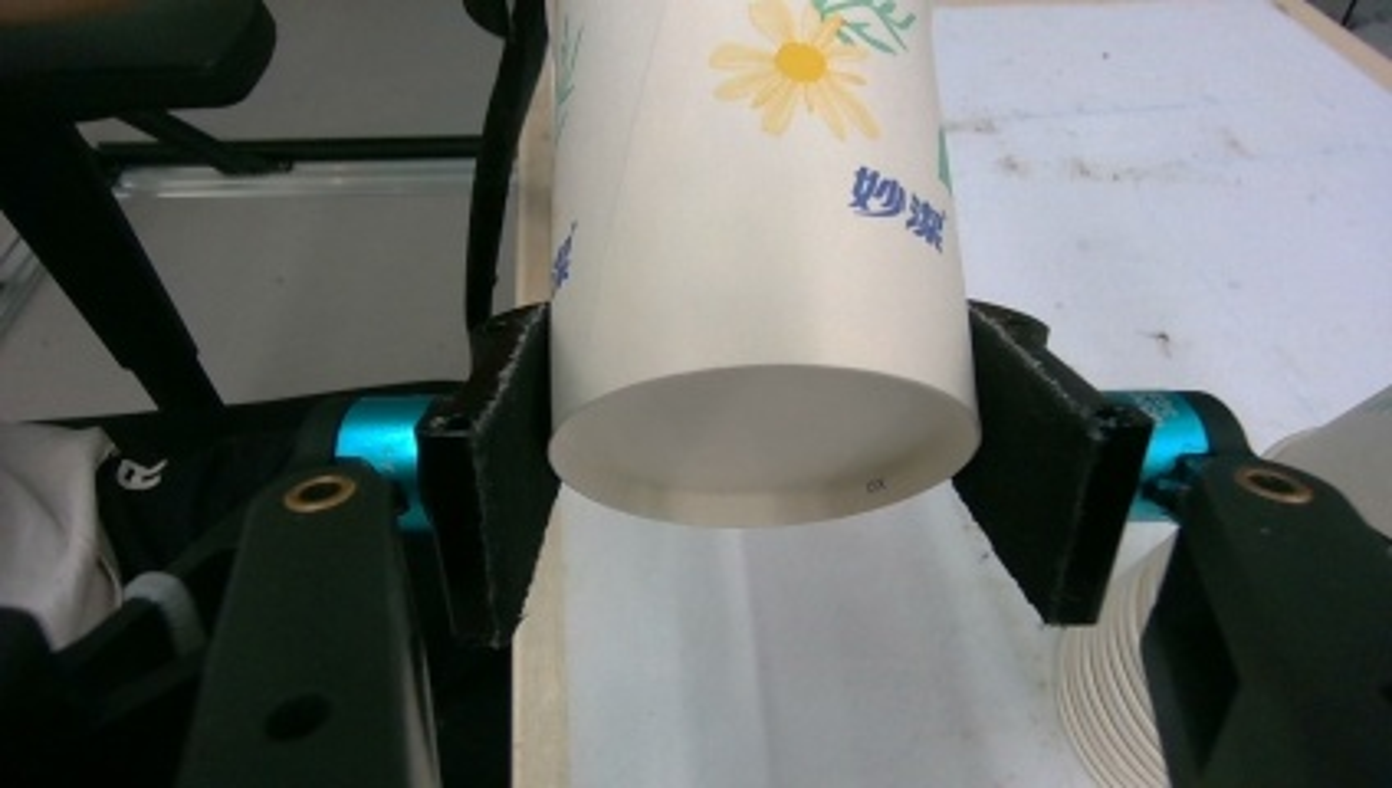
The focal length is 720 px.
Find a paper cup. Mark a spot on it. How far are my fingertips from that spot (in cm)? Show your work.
Where the fingertips would meet: pixel (751, 435), depth ~ 11.2 cm
Paper cup: pixel (760, 352), depth ~ 7.6 cm
Forward = object depth - fingertip depth = 7.6 - 11.2 = -3.6 cm
Right of the fingertips ~ -0.2 cm
Down from the fingertips ~ -1.1 cm
Straight-line distance = sqrt(forward**2 + right**2 + down**2) = sqrt((-3.6)**2 + (-0.2)**2 + (-1.1)**2) = 3.8 cm
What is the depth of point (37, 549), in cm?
32.3
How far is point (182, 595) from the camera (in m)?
0.07
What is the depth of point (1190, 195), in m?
0.37
